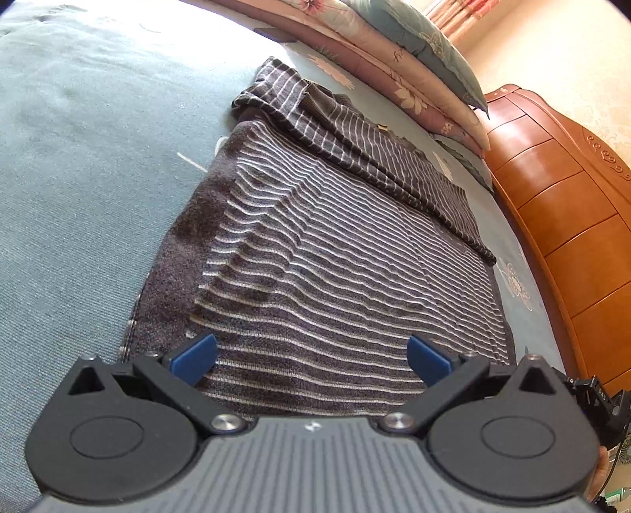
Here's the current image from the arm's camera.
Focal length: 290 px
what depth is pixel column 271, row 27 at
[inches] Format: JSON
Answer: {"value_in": 24.7}
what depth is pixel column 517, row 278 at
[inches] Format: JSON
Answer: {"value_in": 26.2}
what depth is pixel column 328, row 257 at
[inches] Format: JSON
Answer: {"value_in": 9.4}
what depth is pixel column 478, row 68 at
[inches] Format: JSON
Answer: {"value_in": 64.8}
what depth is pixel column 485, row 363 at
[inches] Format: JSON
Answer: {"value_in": 3.2}
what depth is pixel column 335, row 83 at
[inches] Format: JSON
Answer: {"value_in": 23.1}
